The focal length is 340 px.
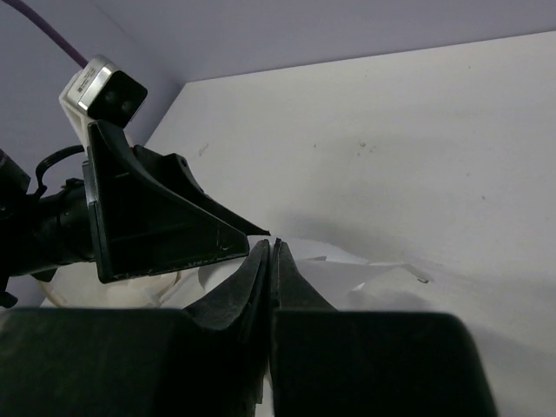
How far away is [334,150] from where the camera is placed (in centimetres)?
39.8

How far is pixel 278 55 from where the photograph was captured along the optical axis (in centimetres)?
55.0

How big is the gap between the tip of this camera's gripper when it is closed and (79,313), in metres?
0.117

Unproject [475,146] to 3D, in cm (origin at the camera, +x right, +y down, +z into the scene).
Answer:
(16.7, -5.3, 29.7)

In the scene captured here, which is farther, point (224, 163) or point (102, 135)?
point (224, 163)

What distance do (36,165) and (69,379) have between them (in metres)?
0.803

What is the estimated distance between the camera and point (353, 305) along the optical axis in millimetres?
293

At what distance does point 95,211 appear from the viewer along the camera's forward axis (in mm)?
201

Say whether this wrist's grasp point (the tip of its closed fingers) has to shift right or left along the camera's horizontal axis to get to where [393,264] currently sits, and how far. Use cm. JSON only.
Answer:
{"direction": "right", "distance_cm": 9.4}

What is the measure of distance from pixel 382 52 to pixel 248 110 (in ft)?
0.743

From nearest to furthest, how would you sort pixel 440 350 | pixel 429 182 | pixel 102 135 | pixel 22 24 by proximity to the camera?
pixel 440 350 → pixel 102 135 → pixel 429 182 → pixel 22 24

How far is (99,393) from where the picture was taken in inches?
1.14

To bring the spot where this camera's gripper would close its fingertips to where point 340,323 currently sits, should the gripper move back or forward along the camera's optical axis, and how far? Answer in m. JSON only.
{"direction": "back", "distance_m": 0.116}

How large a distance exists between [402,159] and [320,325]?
328mm

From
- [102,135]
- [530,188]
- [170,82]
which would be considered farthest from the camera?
[170,82]

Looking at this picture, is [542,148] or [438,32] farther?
[438,32]

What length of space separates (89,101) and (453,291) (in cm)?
29.4

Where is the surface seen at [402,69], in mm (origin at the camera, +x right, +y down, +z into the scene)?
(137, -161, 395)

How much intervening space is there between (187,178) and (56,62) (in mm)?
596

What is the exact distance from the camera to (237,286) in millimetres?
93

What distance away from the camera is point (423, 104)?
0.353 meters

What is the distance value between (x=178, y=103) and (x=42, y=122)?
0.881ft

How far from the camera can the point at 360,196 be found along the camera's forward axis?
344mm

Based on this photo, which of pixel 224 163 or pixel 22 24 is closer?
pixel 224 163

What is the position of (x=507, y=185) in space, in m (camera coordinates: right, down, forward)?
(0.175, -0.017, 0.265)

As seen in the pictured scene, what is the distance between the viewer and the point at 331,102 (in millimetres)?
444

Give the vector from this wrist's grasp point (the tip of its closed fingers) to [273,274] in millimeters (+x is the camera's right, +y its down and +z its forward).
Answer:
(2, 2, -45)
